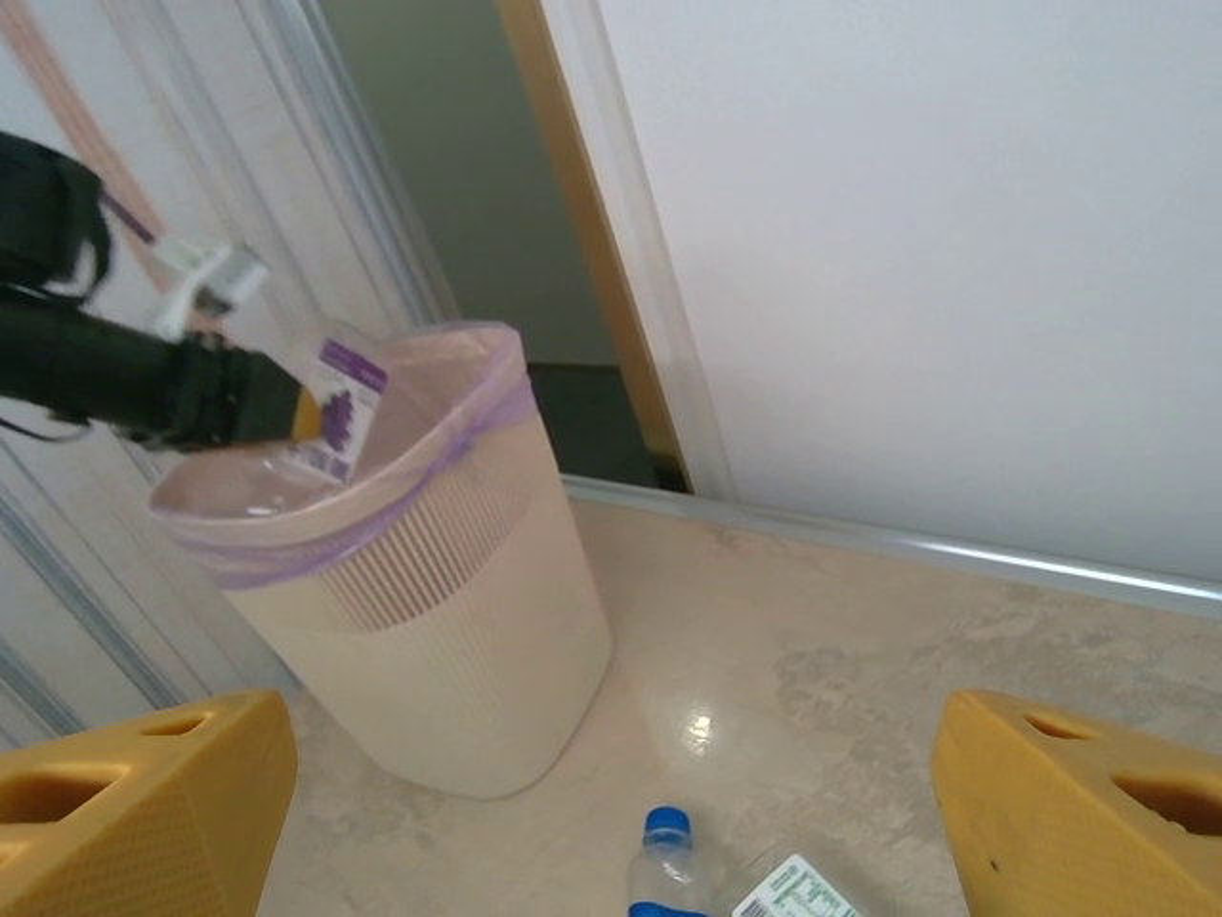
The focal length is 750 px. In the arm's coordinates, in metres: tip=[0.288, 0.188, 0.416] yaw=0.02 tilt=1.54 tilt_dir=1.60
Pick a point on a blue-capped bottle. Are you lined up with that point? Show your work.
Blue-capped bottle: at (669, 877)
Spot straight below the gripper: below the picture
Offset right in the picture ≈ -0.076 m
Offset up in the picture ≈ 0.206 m
Picture right, in the arm's axes = (cos(yaw), sin(yaw)) = (cos(0.02), sin(0.02)) = (1.000, 0.020)
Picture up, in the arm's axes = (-sin(yaw), cos(yaw)) = (-0.020, 1.000)
Move = offset right × picture right + offset up × picture up = -0.076 × (1.000, 0.020) + 0.206 × (-0.020, 1.000) = (-0.080, 0.204) m
New position = tip + move = (0.288, 0.188) + (-0.080, 0.204) = (0.208, 0.392) m
Distance to move = √((-0.080)² + 0.204²) = 0.219 m
Lined up (within 0.02 m)? 0.219 ≥ 0.02, so no
